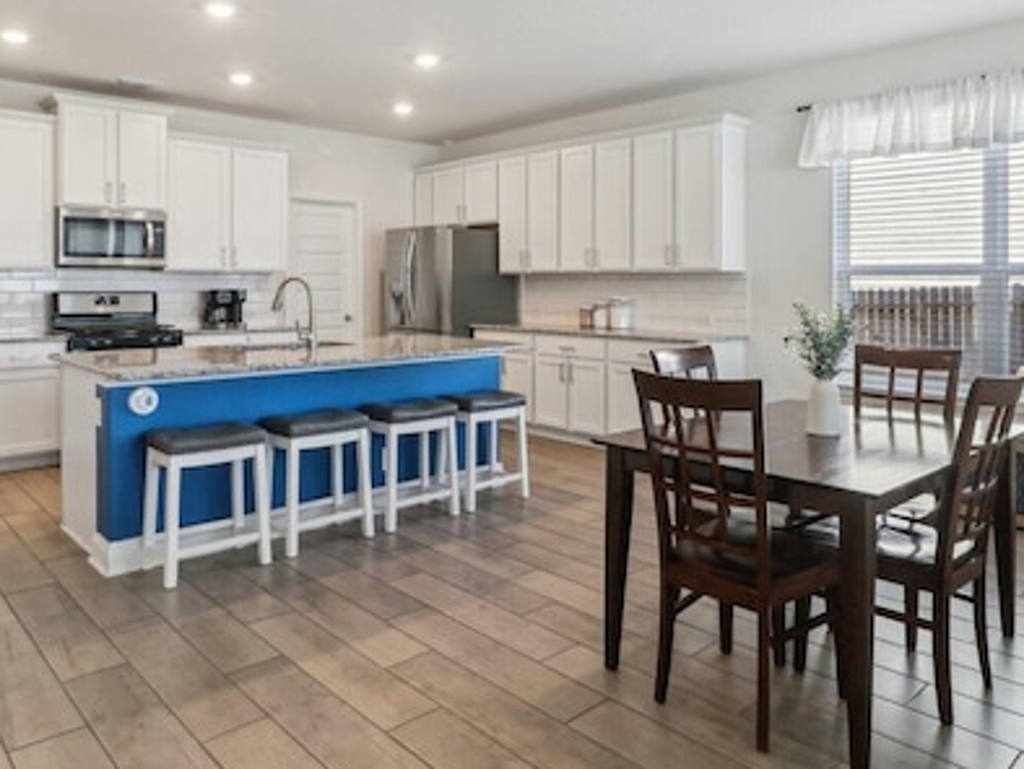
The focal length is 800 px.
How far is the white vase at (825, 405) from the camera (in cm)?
280.5
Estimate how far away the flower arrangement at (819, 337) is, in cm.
278.3
